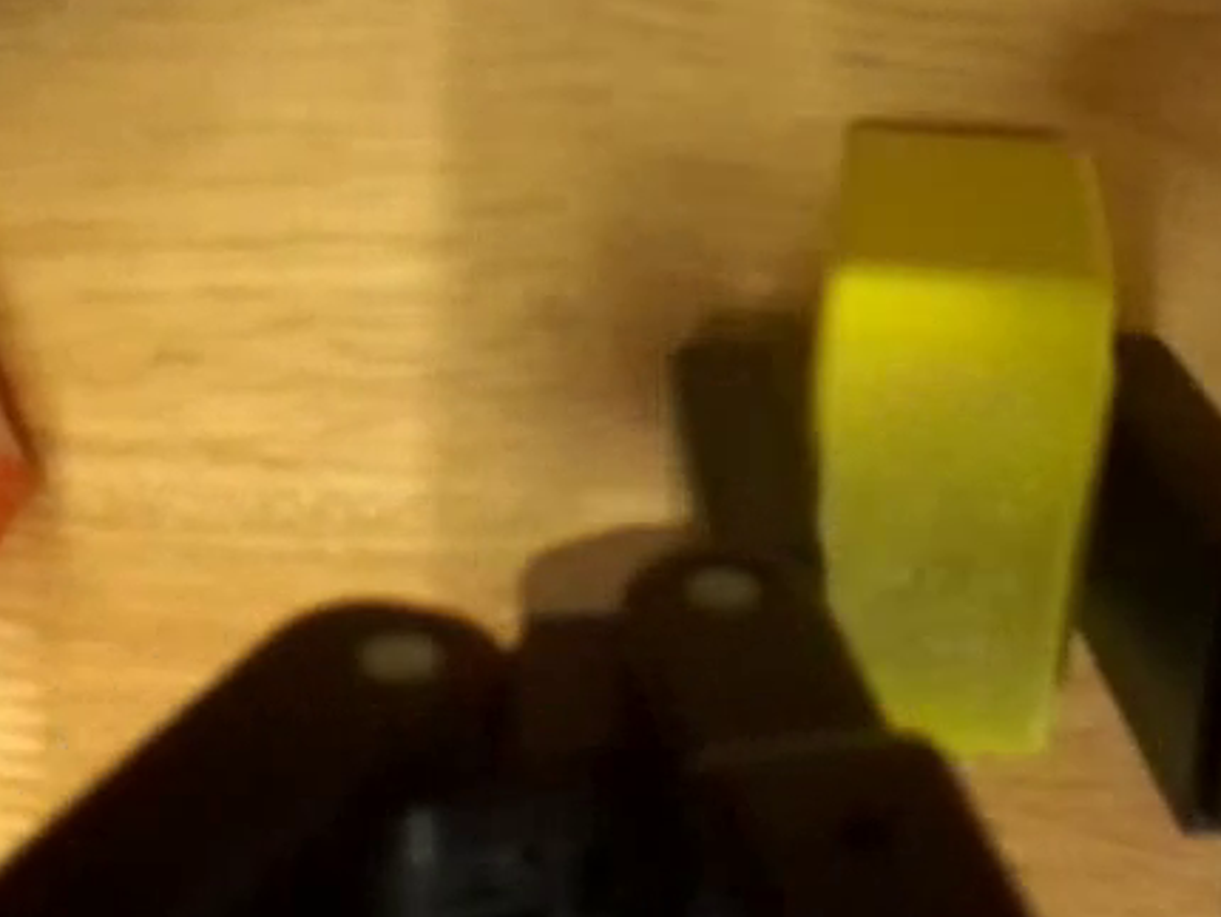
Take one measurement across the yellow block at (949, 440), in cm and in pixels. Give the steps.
True span ≈ 2.0 cm
Opposite edges: (814, 433), (1103, 449)
Apparent span = √((1103 - 814)² + (449 - 433)²) = 289 px
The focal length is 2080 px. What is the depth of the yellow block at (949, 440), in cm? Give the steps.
Depth = focal length · true span / apparent span = 2080 · 2.0 / 289 = 14.4 cm
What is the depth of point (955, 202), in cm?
15.2
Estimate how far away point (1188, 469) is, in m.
0.142
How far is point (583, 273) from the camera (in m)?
0.177
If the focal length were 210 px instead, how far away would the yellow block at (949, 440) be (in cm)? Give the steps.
Depth = focal length · true span / apparent span = 210 · 2.0 / 289 = 1.5 cm
